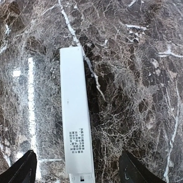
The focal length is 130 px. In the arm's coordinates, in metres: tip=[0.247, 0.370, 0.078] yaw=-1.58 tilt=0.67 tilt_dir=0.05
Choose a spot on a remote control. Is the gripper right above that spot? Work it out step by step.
Remote control: pixel (75, 114)
Going straight down, the gripper lands at: (80, 148)
Gap right in the image: about -0.005 m
Gap up in the image: about 0.037 m
Image right, in the arm's axes = (cos(yaw), sin(yaw)) = (cos(-1.58), sin(-1.58)) = (-0.009, -1.000)
Image up, in the arm's axes = (-sin(yaw), cos(yaw)) = (1.000, -0.009)
Move = gap right * image right + gap up * image up = -0.005 * (-0.009, -1.000) + 0.037 * (1.000, -0.009) = (0.037, 0.005) m
New position = tip + move = (0.247, 0.370) + (0.037, 0.005) = (0.284, 0.375) m
Length of the move = sqrt(0.037^2 + 0.005^2) = 0.037 m
Lined up (within 0.02 m)? 0.037 >= 0.02, so no
